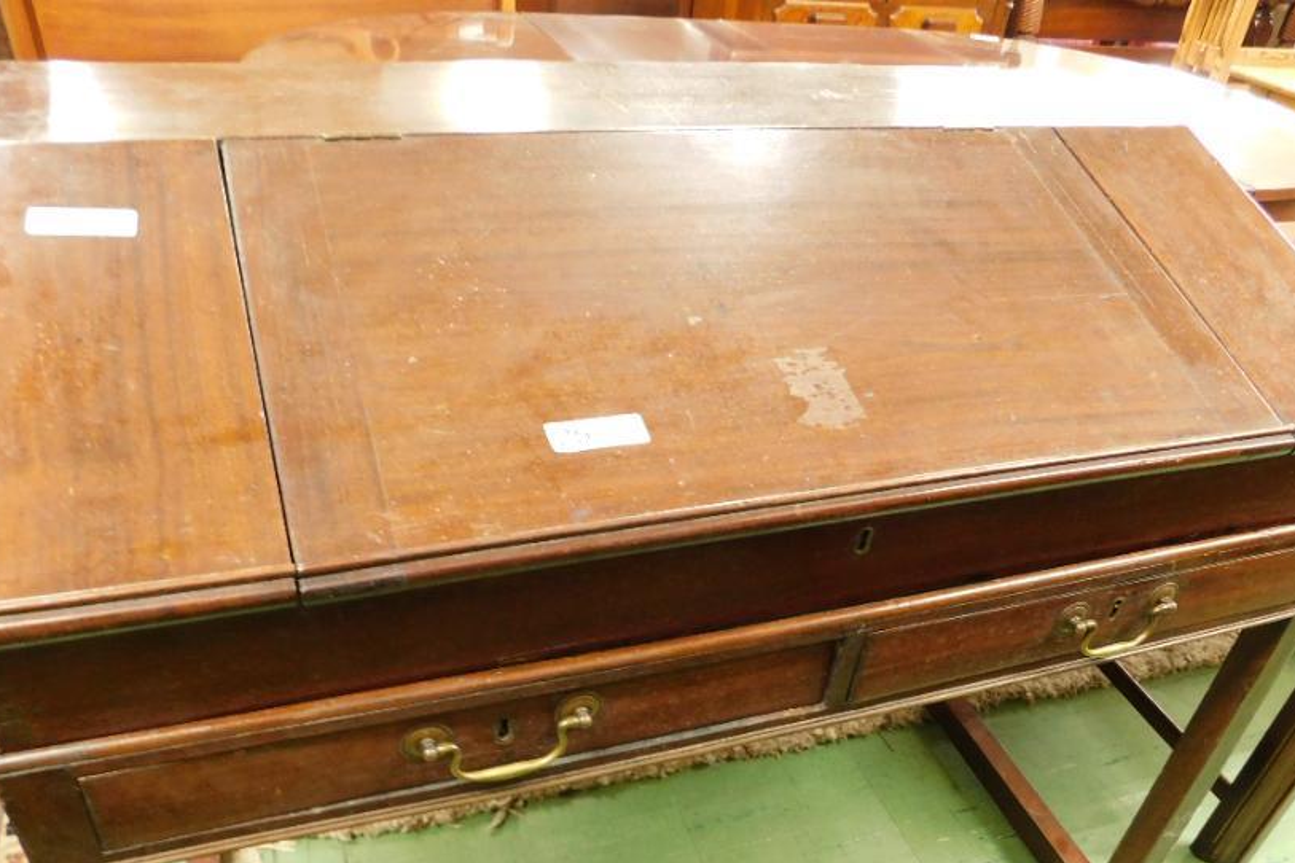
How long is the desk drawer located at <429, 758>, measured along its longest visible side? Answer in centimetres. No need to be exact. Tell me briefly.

Looks like 47 centimeters.

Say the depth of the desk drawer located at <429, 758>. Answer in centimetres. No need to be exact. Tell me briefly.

Maybe 81 centimeters.

